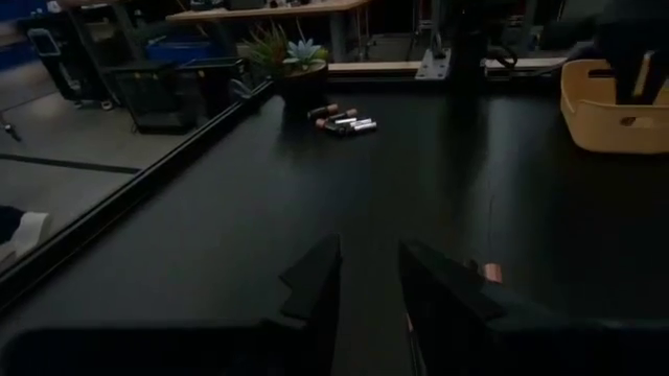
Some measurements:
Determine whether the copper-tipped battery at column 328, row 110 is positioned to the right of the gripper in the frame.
no
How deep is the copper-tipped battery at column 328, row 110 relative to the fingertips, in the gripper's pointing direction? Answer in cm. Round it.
45 cm
